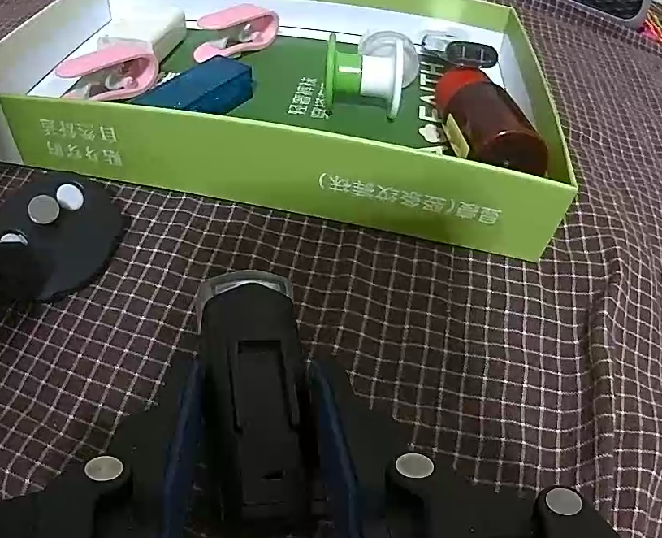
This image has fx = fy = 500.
Along the viewing direction, how far away is point (175,347) in cm? Round it. Just the number.
14
Please compare point (58,362) and point (418,531) and say which is nearer to the camera.
point (418,531)
need distance point (188,404) to point (58,356)
Give it in cm. Round it. Just the number.
6
is point (188,404) further away than 7 cm from cam
Write 1 for yes and 0 for no.
1
How far away does point (58,356) sit from the point where this was shot in cm? Round it. Just the number.
13
Find the depth of point (64,440). Give it in cm. Round it. Just the number.
12
Say how far point (84,60) is from point (418,531). Give it in cm. Round it. Just the number.
21
Where along the depth axis is point (84,60), counting from the camera in cm? Round it. Just the number.
18
